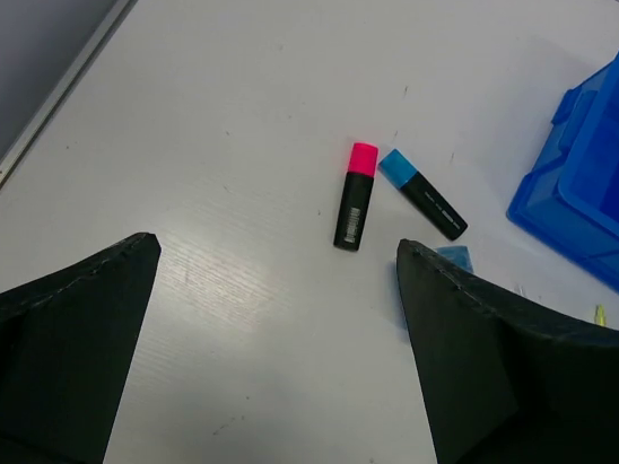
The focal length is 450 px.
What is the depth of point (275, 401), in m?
0.368
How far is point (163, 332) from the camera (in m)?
0.372
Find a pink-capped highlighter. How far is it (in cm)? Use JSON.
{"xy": [364, 156], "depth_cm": 42.8}
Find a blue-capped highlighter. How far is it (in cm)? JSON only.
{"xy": [397, 167], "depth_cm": 43.0}
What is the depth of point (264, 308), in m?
0.389
